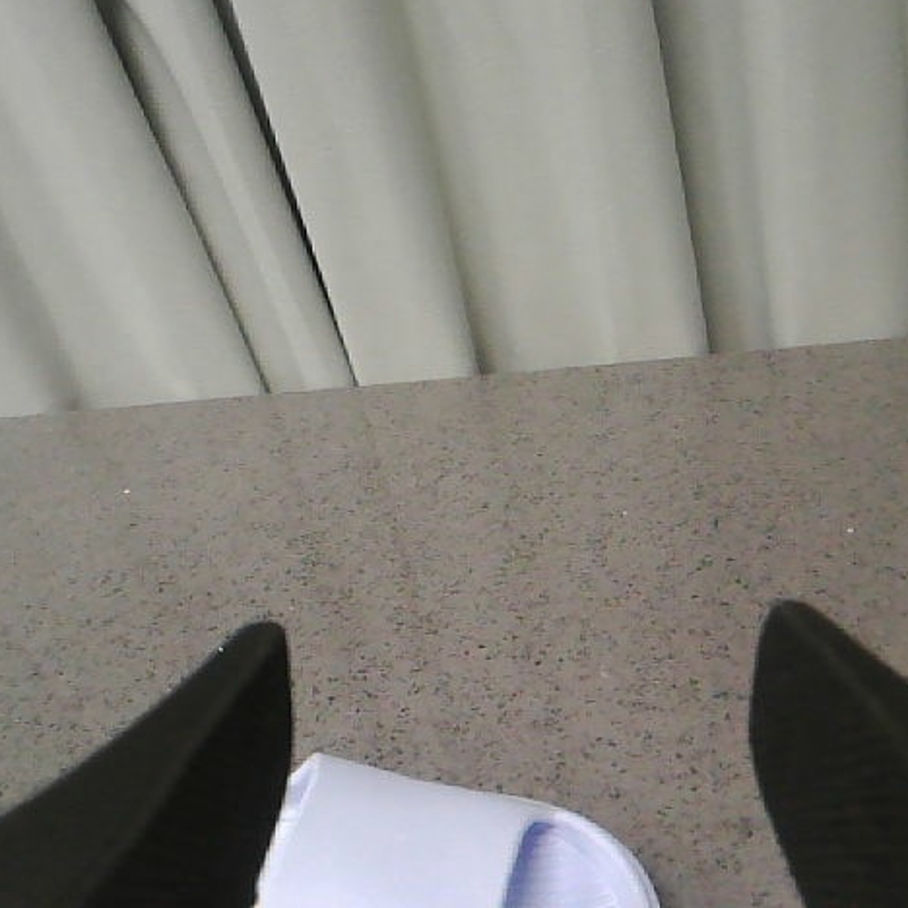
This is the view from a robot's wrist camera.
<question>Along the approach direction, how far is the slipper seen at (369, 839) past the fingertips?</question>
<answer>5.9 inches</answer>
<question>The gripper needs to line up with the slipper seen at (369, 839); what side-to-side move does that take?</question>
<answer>2.0 inches to the left</answer>
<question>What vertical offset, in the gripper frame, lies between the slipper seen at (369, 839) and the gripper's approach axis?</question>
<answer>6.6 inches down</answer>
